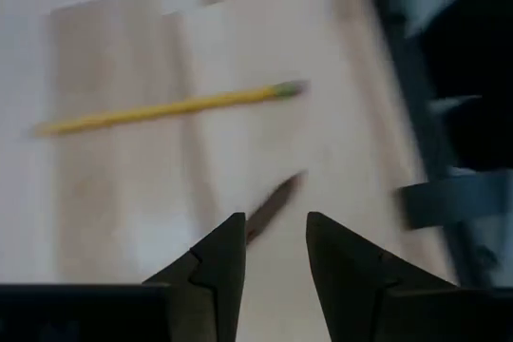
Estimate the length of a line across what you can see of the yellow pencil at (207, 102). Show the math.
Physical span ≈ 18.6 cm
Edges: (35, 132), (304, 86)
Span in the image = √((304 − 35)² + (132 − 86)²) = 273 px
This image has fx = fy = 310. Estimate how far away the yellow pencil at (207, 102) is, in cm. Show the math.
Distance = focal length × physical span / span in the image = 310 × 18.6 / 273 = 21.1 cm
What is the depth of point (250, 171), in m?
0.193
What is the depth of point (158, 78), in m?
0.212
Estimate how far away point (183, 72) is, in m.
0.212
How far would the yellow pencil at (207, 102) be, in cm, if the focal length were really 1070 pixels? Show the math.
Distance = focal length × physical span / span in the image = 1070 × 18.6 / 273 = 72.9 cm
